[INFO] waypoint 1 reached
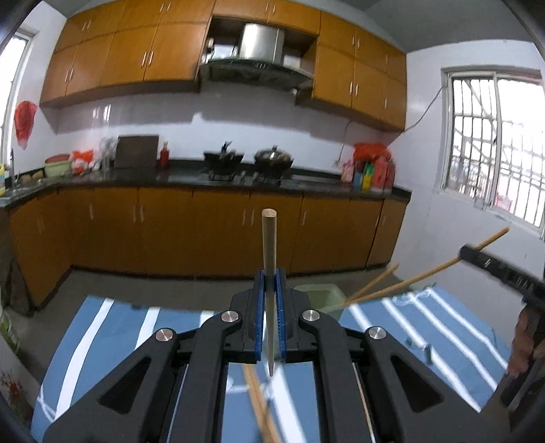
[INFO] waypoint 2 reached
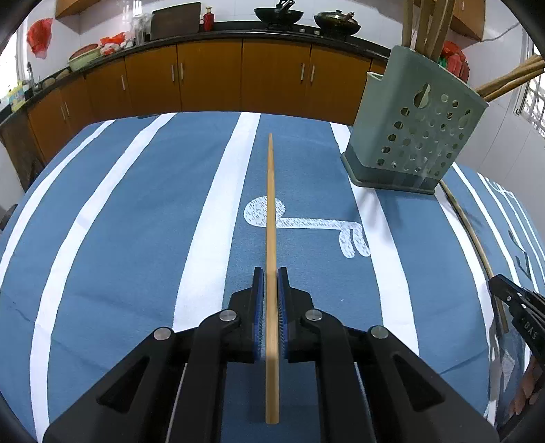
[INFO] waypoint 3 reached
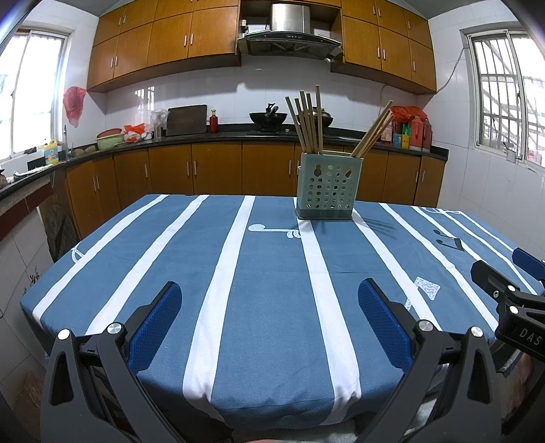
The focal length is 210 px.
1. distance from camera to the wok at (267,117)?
5.1 ft or so.
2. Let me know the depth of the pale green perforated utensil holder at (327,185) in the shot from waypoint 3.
It's roughly 1.4 ft from the lens.
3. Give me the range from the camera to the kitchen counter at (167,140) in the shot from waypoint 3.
Looks like 4.8 ft.
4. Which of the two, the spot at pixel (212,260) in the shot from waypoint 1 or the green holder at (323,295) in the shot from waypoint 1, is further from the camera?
The spot at pixel (212,260) in the shot from waypoint 1 is further.
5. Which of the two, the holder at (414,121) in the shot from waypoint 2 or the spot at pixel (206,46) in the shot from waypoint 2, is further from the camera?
I think the spot at pixel (206,46) in the shot from waypoint 2.
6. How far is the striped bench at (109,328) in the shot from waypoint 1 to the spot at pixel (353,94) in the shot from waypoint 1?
Around 7.0 ft.
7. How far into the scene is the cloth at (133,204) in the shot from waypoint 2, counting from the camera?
Somewhere near 0.5 ft.
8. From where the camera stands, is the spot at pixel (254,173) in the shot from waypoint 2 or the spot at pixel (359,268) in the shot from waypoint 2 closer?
It's the spot at pixel (359,268) in the shot from waypoint 2.
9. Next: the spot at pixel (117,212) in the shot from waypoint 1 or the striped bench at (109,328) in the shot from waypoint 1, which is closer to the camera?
The striped bench at (109,328) in the shot from waypoint 1.
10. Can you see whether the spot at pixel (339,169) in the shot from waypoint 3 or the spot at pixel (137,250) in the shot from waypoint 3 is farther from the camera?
The farther one is the spot at pixel (339,169) in the shot from waypoint 3.
